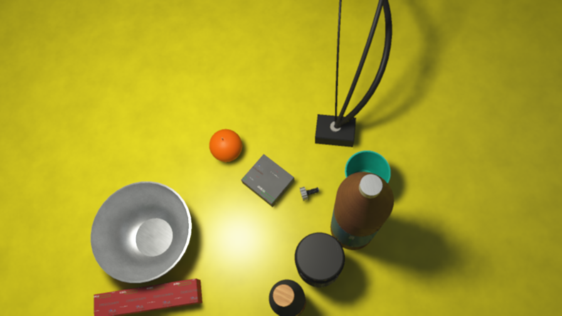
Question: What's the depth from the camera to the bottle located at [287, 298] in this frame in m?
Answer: 0.651

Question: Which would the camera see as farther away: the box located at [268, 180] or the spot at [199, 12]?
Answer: spot at [199, 12]

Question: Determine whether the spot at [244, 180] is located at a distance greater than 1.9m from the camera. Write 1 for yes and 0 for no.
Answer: 0

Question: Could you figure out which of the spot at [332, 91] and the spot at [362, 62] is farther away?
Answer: spot at [332, 91]

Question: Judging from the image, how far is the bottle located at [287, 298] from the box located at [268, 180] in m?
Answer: 0.318

